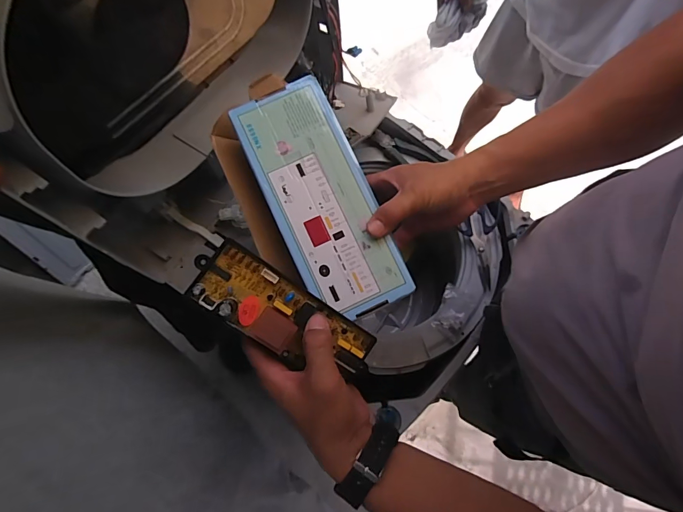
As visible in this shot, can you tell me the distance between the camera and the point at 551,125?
0.354 m

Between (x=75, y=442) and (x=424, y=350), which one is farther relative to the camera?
(x=424, y=350)

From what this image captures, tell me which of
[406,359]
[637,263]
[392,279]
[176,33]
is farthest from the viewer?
[406,359]

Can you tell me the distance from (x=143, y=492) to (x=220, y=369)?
2.461 ft

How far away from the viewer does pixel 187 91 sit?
58.5cm

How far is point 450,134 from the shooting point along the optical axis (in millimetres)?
1560

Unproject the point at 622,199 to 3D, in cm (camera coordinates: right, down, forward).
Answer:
(22.4, -4.5, 29.3)

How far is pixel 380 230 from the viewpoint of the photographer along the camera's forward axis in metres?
0.375

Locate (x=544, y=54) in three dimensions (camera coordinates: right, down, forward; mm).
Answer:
(390, -386, 715)

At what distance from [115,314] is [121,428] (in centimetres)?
32.6

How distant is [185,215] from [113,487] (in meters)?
0.365

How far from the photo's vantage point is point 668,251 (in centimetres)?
21.3

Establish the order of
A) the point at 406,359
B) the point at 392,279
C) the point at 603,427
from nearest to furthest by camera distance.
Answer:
the point at 603,427
the point at 392,279
the point at 406,359

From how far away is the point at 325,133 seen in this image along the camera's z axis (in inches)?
15.81

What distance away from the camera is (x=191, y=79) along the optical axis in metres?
0.576

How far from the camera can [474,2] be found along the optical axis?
84.9 centimetres

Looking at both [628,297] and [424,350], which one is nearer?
[628,297]

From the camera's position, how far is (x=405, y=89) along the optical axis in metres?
1.621

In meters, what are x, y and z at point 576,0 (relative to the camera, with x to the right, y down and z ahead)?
(0.384, -0.415, 0.603)

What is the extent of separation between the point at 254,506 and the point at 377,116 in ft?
1.967

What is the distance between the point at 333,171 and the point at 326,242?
73 millimetres

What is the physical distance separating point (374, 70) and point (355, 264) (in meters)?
1.487

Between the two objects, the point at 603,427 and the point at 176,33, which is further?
the point at 176,33
